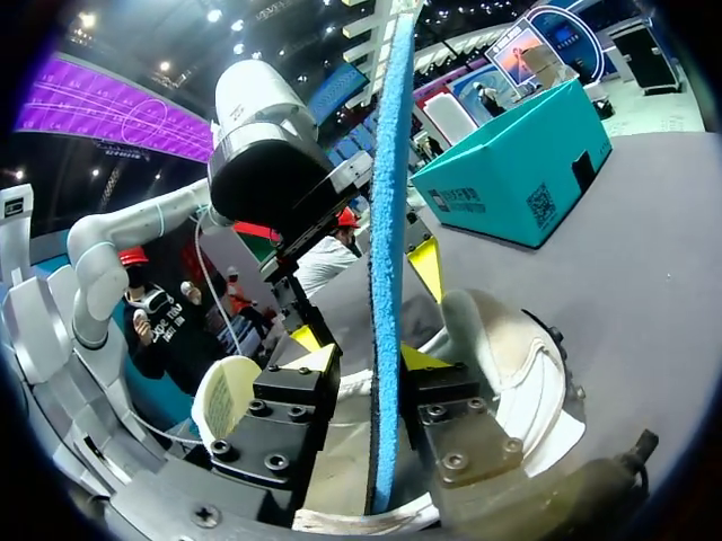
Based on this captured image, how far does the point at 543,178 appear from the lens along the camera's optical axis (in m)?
0.221

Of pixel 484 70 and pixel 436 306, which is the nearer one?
pixel 436 306

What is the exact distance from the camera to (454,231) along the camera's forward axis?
49.3 centimetres

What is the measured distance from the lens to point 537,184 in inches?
8.74

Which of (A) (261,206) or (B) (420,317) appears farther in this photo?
(B) (420,317)

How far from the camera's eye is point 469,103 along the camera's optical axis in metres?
6.089

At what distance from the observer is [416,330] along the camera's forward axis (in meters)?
0.298

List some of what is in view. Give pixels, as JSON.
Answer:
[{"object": "shoe", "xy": [519, 360]}]

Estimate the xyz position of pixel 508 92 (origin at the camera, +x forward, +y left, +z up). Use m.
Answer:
(5.143, -4.448, 5.225)

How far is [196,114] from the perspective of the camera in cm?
437.8

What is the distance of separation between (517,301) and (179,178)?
8307mm

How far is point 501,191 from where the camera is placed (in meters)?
0.242

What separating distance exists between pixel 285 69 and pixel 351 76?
7.195ft

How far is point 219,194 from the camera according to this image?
0.124 meters

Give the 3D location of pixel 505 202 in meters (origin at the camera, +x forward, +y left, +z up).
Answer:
(0.249, -0.169, 0.069)

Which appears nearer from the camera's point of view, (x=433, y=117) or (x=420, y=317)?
(x=420, y=317)

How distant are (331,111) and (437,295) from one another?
26.490 ft

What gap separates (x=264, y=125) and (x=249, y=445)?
159mm
